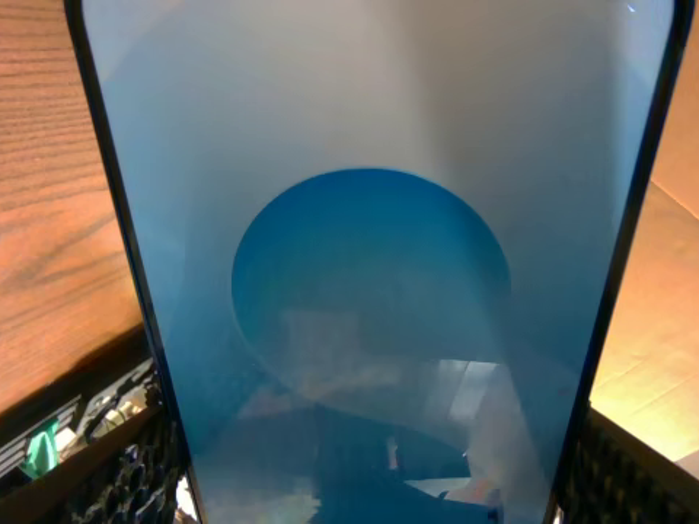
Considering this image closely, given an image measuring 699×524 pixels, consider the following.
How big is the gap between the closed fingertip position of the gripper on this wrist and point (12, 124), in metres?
0.18

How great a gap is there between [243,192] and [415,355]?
41 millimetres

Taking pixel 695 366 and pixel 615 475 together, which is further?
pixel 695 366

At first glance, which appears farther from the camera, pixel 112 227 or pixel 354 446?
pixel 112 227

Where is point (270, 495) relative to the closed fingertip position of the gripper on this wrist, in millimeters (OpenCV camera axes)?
(-20, 14, 3)

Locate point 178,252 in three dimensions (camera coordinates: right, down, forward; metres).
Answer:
(-0.028, -0.002, 0.080)

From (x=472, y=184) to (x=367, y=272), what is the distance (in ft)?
0.07

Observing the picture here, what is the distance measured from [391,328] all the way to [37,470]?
1.539 ft

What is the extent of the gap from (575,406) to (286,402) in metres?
0.05

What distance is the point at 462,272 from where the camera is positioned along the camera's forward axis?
7.8 cm

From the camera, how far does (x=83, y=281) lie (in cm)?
31.2

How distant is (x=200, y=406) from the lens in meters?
0.09

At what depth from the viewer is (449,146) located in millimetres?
70

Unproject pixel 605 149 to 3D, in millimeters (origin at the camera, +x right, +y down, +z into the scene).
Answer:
(38, -17, 68)

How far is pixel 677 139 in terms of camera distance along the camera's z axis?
0.69 meters

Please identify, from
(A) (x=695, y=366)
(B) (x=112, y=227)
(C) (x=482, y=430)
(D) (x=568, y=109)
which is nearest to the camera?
(D) (x=568, y=109)

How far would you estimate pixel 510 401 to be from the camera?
85 mm

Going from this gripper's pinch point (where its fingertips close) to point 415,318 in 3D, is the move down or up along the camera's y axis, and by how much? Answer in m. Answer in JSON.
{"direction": "up", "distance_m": 0.024}

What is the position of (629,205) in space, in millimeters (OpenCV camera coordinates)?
(43, -9, 71)

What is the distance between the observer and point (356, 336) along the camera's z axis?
0.08m

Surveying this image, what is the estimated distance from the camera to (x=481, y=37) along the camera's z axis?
0.06 m

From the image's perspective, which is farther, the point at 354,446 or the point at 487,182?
the point at 354,446

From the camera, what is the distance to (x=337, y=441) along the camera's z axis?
0.09 m

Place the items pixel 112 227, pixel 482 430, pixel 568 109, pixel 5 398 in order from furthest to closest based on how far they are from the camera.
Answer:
pixel 5 398 → pixel 112 227 → pixel 482 430 → pixel 568 109

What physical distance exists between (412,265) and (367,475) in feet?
0.15

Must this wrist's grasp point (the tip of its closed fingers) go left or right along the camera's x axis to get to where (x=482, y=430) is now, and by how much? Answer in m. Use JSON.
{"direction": "right", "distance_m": 0.021}

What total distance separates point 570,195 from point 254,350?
0.06 m
